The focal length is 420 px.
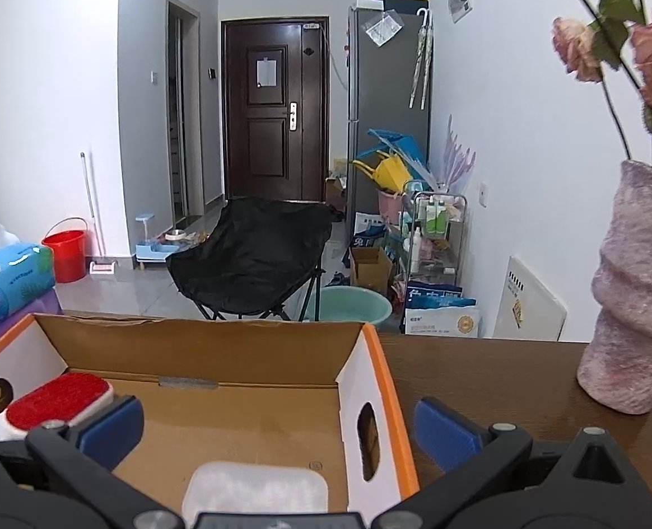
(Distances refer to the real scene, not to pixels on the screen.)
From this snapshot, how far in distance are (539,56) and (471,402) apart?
114.6 cm

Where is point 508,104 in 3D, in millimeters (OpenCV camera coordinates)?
(664, -579, 1323)

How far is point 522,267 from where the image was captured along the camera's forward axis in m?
1.200

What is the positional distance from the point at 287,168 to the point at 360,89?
1963 millimetres

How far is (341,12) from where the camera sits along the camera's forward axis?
3.809m

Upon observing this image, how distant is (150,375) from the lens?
35.5 centimetres

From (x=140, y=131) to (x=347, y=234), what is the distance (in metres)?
1.616

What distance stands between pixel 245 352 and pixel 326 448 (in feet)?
0.361

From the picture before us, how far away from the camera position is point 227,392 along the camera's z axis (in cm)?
35.4

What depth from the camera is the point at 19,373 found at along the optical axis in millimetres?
285

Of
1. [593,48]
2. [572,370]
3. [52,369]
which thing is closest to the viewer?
[593,48]

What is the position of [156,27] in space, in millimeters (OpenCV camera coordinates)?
(-1208, -1826, 2598)

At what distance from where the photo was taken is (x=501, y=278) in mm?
1389

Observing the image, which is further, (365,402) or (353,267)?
(353,267)

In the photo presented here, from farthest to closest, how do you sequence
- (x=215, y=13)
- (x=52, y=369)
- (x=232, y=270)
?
(x=215, y=13) → (x=232, y=270) → (x=52, y=369)

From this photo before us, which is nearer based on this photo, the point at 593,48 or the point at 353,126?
the point at 593,48

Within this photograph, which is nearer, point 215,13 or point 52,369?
point 52,369

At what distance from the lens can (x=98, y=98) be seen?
2.197m

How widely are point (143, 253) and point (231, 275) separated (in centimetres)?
134.7

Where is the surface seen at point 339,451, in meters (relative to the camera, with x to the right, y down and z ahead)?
(0.013, 0.140, 0.294)

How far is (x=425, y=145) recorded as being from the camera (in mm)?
2699

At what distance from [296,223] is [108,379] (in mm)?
1251

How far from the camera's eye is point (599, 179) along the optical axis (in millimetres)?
794
